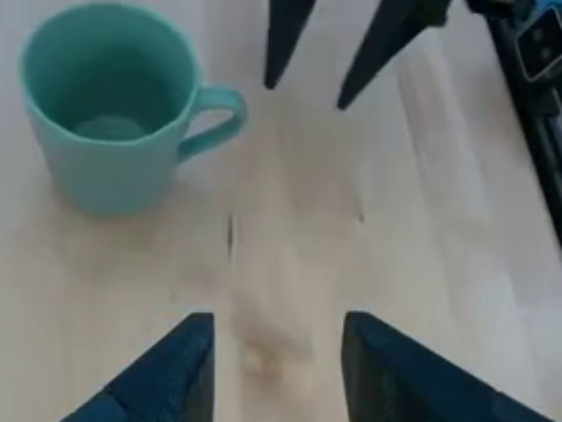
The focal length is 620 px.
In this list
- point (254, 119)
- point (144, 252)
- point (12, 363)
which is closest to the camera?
point (12, 363)

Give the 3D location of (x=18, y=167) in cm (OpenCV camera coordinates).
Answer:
(-16.1, -2.6, 36.5)

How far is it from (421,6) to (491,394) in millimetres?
301

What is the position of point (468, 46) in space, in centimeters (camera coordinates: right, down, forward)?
(14.7, -12.9, 51.0)

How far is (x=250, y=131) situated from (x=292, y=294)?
0.12 metres

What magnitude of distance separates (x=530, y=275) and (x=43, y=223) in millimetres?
317

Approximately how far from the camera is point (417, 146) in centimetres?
45.3

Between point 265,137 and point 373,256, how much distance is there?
106 mm

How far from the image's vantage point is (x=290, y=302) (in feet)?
1.23

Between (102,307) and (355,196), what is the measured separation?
18.0cm

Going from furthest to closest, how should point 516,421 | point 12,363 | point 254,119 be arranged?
1. point 254,119
2. point 12,363
3. point 516,421

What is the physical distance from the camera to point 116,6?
31.8 centimetres

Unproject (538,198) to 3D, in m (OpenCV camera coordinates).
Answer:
(0.181, -0.008, 0.460)

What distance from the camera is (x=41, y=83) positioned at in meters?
0.32

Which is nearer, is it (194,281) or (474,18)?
(194,281)

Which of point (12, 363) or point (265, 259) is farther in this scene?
point (265, 259)

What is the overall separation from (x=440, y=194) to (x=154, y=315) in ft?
0.70

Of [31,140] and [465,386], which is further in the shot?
[31,140]

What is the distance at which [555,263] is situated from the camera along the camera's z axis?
0.44 meters

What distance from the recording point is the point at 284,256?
38.7 cm

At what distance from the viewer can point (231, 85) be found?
0.43 meters

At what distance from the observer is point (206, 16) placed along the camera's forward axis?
455 millimetres

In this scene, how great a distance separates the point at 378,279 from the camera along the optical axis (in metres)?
0.40
